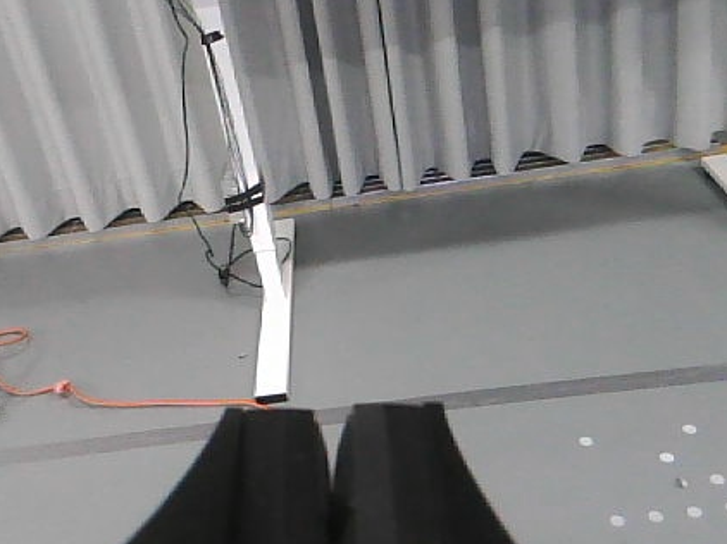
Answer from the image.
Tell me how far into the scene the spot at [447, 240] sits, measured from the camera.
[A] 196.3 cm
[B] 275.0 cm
A

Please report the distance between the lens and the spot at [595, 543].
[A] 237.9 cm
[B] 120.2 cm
B

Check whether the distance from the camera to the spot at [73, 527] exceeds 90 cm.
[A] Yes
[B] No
A

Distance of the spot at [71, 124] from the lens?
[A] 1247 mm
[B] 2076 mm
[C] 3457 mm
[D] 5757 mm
B

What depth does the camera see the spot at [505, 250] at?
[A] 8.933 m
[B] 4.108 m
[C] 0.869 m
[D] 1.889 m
D

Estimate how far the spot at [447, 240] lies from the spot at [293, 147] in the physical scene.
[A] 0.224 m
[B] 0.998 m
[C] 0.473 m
C

